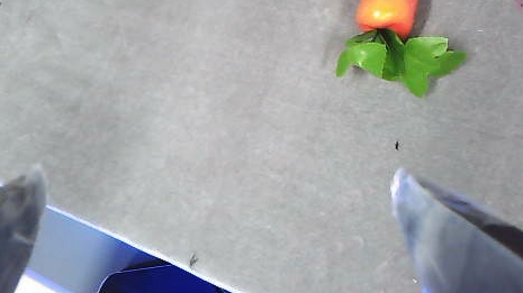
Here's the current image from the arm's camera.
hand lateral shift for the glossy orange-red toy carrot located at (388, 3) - 11.3 cm to the right.
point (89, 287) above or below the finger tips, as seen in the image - Below.
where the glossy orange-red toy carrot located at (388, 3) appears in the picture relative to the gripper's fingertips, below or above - Above.
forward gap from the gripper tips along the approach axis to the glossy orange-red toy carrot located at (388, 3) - 22.9 cm.
